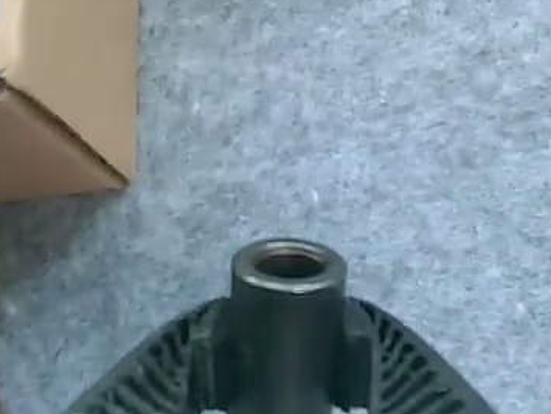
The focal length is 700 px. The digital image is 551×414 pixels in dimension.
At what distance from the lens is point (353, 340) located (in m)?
0.115

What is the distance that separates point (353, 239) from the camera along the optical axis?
18.9 centimetres

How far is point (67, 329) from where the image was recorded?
19.9 cm

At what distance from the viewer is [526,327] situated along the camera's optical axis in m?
0.173

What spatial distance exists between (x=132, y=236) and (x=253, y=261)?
9.4 cm

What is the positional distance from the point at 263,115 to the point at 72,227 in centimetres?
6.3

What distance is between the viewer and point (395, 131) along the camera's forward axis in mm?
197

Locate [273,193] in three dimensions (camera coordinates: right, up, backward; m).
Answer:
(0.000, 0.004, -0.199)

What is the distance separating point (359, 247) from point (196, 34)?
86 mm

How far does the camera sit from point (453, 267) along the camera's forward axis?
0.596ft

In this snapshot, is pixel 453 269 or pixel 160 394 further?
pixel 453 269

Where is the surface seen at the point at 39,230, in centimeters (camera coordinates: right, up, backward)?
(-6.7, -0.6, -21.1)

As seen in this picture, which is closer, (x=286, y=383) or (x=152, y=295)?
(x=286, y=383)

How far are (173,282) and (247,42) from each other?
76mm

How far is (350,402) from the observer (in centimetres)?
11.7

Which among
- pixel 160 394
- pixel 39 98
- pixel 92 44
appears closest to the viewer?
pixel 160 394

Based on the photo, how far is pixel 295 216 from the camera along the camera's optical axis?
19.5 centimetres
